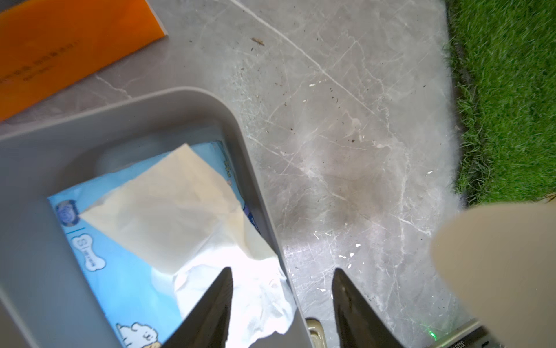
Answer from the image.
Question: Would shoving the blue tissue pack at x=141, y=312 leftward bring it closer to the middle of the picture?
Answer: No.

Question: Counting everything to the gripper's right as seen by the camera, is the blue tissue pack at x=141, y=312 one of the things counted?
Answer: No.

